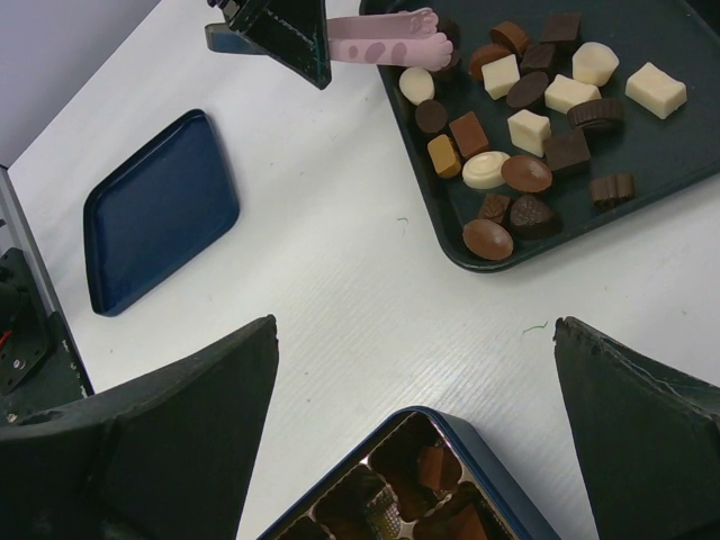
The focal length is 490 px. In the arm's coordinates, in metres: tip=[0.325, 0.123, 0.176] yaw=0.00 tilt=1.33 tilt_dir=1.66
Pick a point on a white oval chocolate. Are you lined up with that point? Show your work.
White oval chocolate: at (483, 168)
Spot straight below the gripper: (522, 407)
Error right in the picture ≈ -0.010 m
Error up in the picture ≈ 0.166 m
Picture right, in the arm's axes = (cos(yaw), sin(yaw)) = (cos(0.00), sin(0.00)) = (1.000, 0.000)
Picture up, in the arm's axes = (-sin(yaw), cos(yaw)) = (0.000, 1.000)
Move = error right × picture right + error up × picture up = -0.010 × (1.000, 0.000) + 0.166 × (0.000, 1.000) = (-0.010, 0.166) m
Target = tip + move = (0.325, 0.123) + (-0.010, 0.166) = (0.315, 0.289) m
Distance to move = √((-0.010)² + 0.166²) = 0.166 m
Lined up (within 0.02 m)? 0.166 ≥ 0.02, so no
